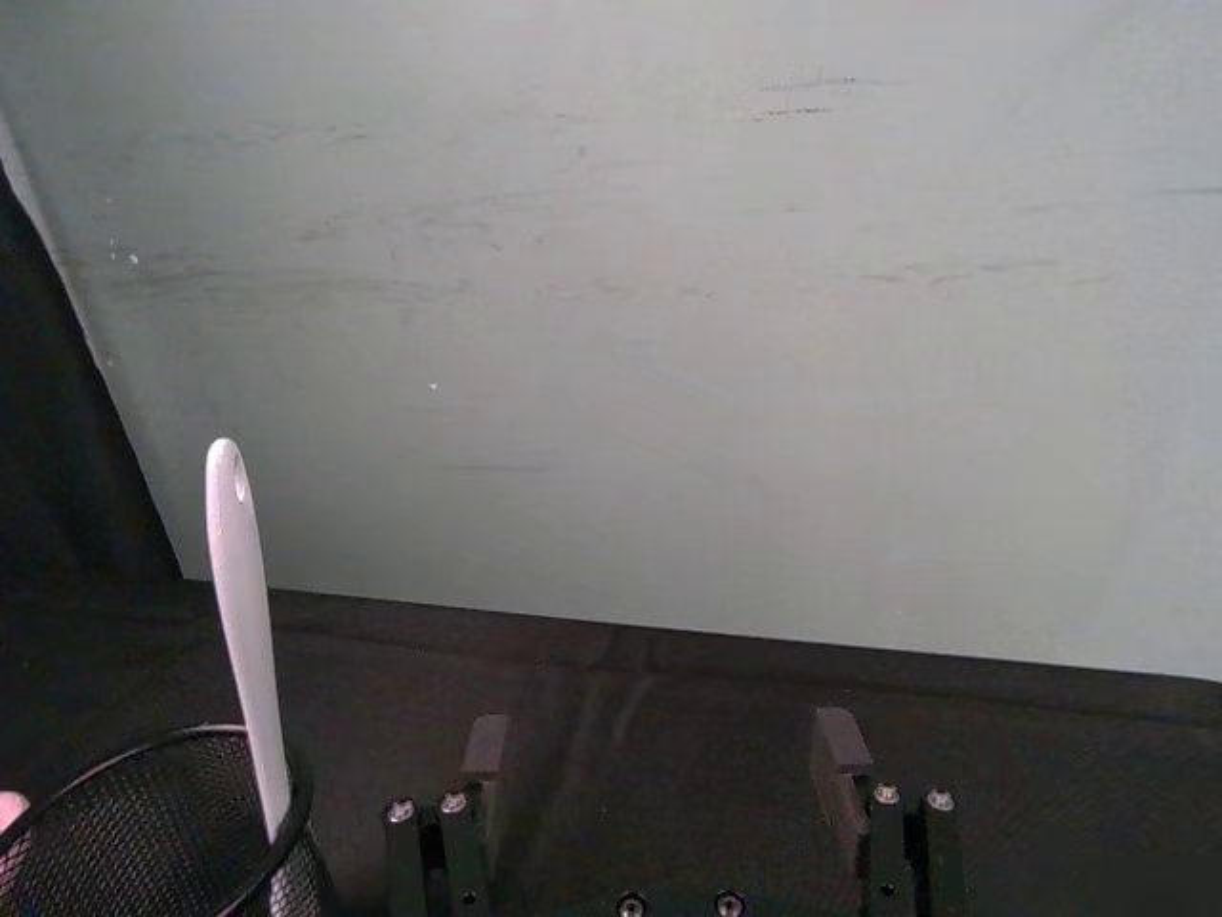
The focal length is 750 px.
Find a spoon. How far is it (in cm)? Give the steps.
Location: (249, 631)
Opposite edges: (225, 643), (272, 637)
Size in pixels = sqrt((272 - 225)^2 + (643 - 637)^2) = 47 px
Physical size: about 1.2 cm
Distance from the camera = focal length * physical size / size in pixels = 750 * 1.2 / 47 = 19.1 cm
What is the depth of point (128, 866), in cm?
24.7
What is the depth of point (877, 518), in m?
0.715
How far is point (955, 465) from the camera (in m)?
0.673
